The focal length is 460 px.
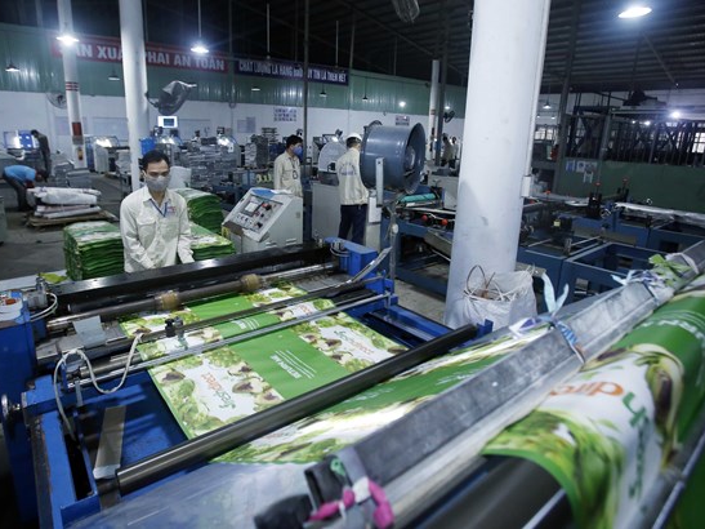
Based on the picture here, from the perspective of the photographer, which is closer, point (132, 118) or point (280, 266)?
point (280, 266)

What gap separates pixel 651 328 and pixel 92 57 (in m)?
15.6

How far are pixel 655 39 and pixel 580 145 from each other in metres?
5.18

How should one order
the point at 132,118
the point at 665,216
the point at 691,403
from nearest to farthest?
the point at 691,403
the point at 665,216
the point at 132,118

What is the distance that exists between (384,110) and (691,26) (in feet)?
35.6

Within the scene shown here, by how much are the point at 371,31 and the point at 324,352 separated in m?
15.4

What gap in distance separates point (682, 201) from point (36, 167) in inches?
497

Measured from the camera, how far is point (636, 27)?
1081cm

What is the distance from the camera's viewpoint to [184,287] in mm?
2202

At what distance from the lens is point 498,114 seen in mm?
2665

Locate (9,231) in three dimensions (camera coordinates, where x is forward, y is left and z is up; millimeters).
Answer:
(7242, 5442, 523)

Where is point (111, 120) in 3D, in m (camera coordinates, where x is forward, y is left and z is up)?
(13.82, 7.30, 4.35)

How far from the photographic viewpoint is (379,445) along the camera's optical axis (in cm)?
53

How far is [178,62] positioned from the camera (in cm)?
1418

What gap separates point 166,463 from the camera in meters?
1.12

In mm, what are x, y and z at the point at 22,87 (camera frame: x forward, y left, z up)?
(12330, 8917, 4791)

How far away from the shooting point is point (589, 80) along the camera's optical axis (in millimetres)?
16058

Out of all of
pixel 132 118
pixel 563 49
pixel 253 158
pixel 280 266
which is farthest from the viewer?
pixel 563 49

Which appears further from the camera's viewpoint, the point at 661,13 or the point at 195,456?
the point at 661,13

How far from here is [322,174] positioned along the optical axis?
641cm

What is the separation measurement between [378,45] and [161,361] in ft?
58.1

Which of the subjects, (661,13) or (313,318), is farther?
(661,13)

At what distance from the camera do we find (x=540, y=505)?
21.3 inches
